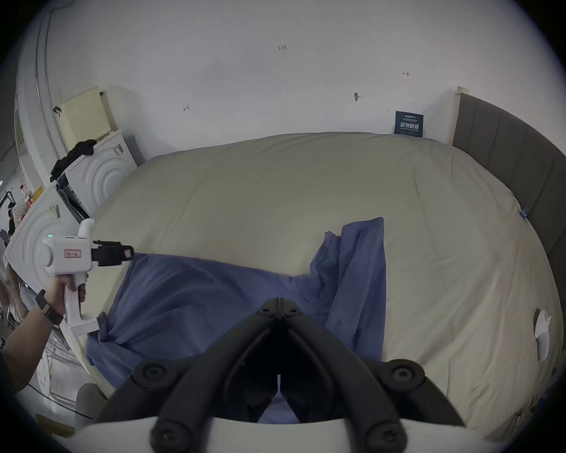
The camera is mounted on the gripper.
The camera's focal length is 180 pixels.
### What's the distance from my viewpoint to the spot at (x=363, y=326) in cm?
It's roughly 20.2 cm from the lens.

### What's the distance from my viewpoint to the spot at (x=244, y=113) in cm?
It's roughly 85.2 cm from the lens.

### What's the distance from my viewpoint to the spot at (x=424, y=151) in cm?
It's roughly 55.7 cm from the lens.

### What's the distance from my viewpoint to the spot at (x=256, y=162) in cm?
It's roughly 62.7 cm from the lens.

